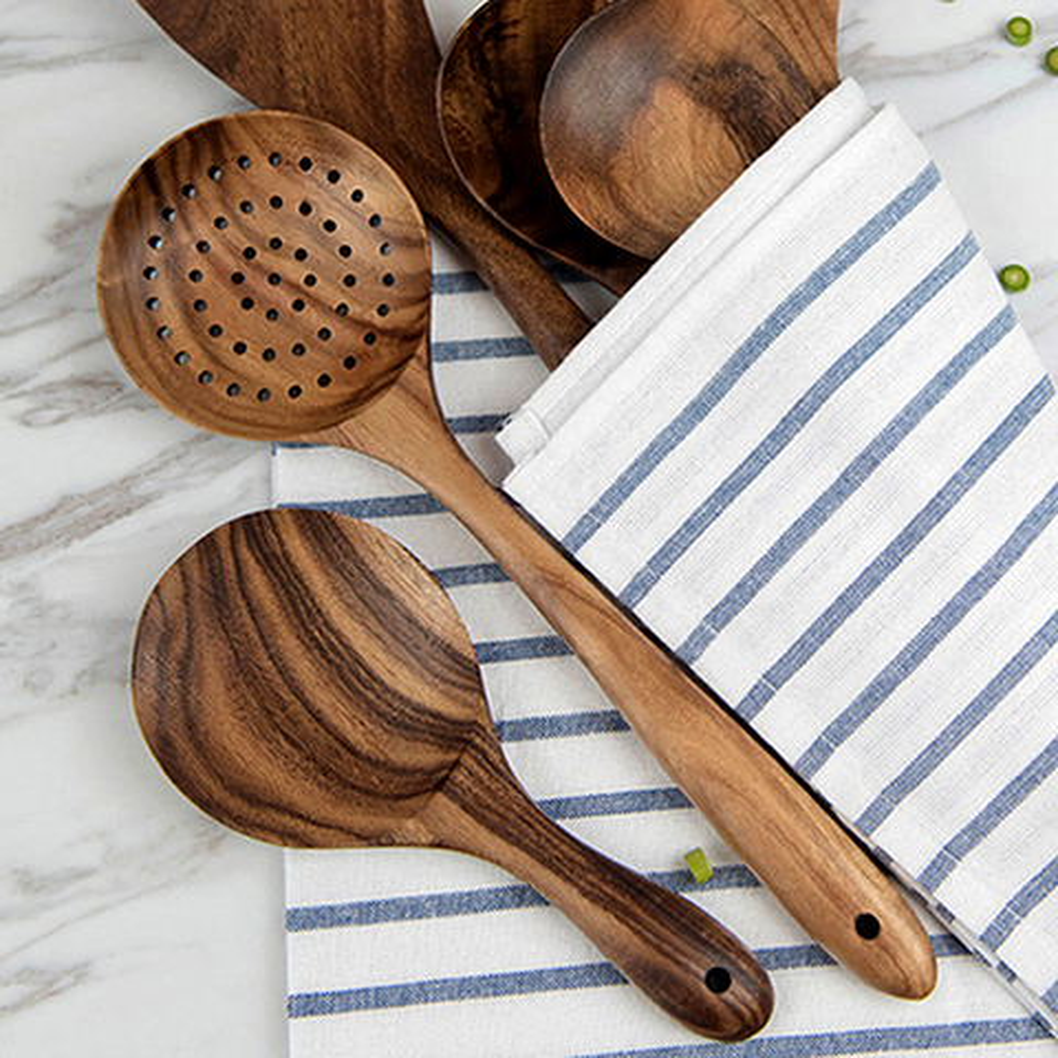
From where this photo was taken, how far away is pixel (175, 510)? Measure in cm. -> 56.5
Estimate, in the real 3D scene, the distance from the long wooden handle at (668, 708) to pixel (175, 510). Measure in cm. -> 16.9
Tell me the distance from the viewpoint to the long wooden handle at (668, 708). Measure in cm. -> 52.0
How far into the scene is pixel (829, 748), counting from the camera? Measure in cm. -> 52.4
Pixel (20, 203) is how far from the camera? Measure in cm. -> 56.9
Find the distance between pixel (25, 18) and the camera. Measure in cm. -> 57.4
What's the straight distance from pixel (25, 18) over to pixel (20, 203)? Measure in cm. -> 6.0
